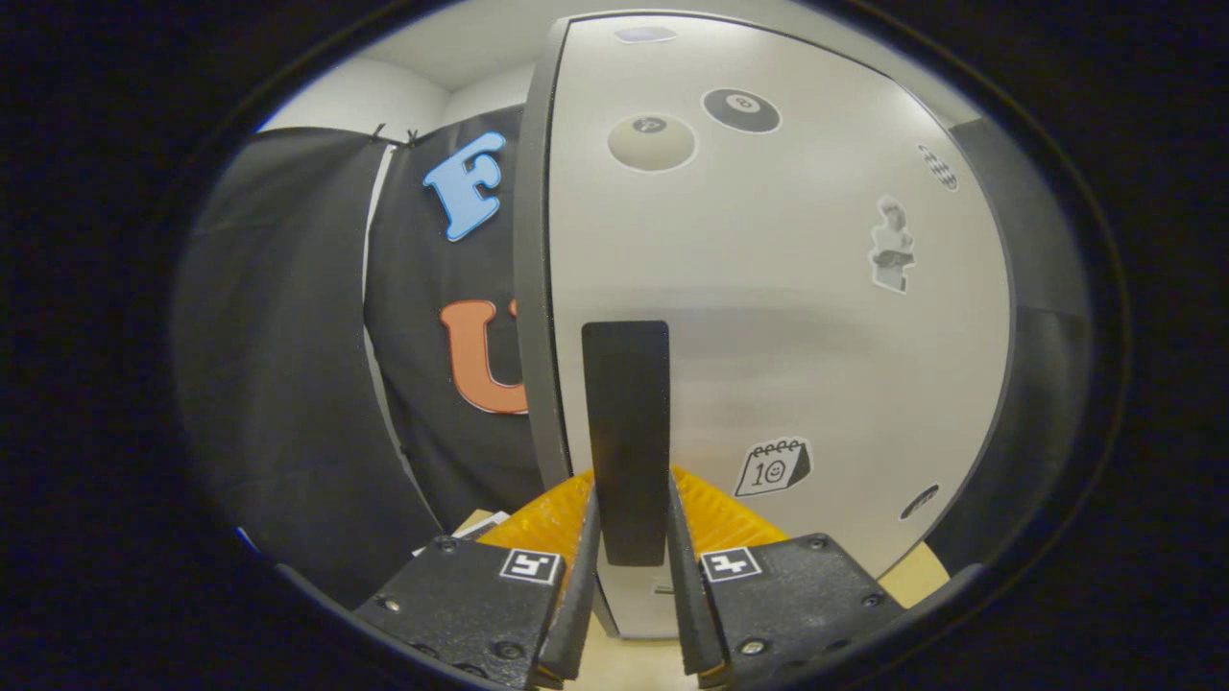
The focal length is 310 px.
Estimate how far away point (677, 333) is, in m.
0.14
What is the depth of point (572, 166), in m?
0.12
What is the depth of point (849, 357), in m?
0.13
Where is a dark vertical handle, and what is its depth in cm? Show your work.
Location: (625, 346)
Opposite edges: (591, 443), (668, 443)
Size in the image = 668 - 591 = 77 px
True size: about 3.0 cm
Distance = focal length * true size / size in the image = 310 * 3.0 / 77 = 12.1 cm
